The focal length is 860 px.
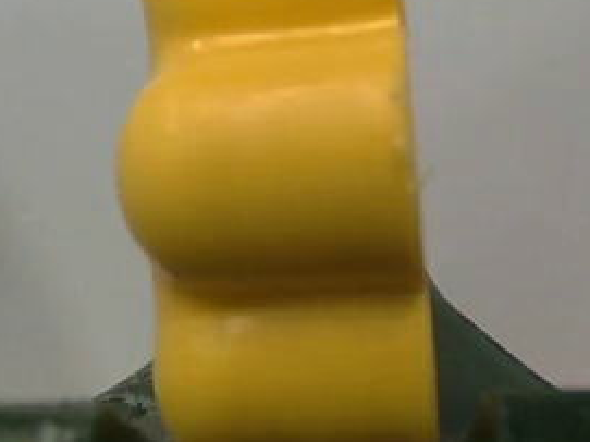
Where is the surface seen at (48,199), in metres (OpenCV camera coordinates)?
(-0.197, -0.019, 0.708)

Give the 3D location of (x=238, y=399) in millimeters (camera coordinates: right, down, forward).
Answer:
(-4, 12, 60)

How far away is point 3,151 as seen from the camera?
2.317 feet

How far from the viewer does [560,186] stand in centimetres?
49.8

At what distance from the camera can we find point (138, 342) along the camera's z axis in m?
0.73

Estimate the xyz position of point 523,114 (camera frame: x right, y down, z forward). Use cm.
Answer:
(13.5, -6.3, 49.0)

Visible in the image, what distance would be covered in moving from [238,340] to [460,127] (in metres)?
0.47

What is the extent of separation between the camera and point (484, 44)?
1.585 feet

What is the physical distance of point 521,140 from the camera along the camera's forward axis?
0.50 meters

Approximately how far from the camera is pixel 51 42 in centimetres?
63.2

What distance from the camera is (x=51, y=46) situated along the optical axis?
0.64m

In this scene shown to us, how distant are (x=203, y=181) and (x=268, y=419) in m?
0.02

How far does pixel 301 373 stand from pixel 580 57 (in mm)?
443

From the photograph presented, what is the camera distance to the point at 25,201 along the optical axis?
28.38 inches

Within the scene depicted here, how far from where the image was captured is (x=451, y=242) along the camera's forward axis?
0.55 meters

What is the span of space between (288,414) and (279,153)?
1.8 centimetres
